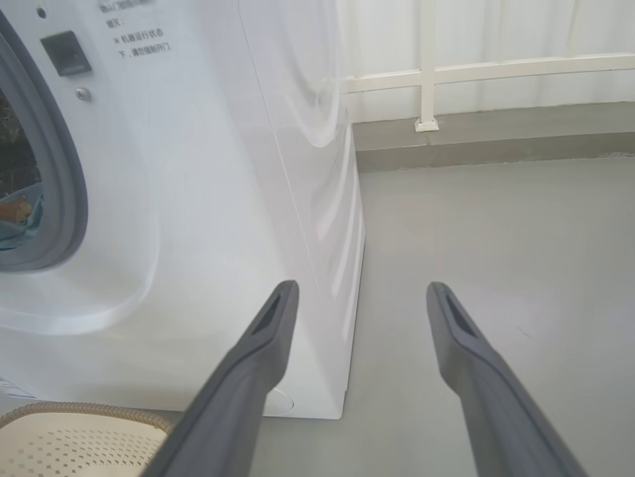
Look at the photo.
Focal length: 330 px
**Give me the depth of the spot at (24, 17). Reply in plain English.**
That's 0.177 meters.

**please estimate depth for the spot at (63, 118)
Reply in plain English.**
It's about 0.217 meters away.

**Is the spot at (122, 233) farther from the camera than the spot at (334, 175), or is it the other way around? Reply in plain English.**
The spot at (334, 175) is more distant.

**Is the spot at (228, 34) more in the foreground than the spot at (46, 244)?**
Yep.

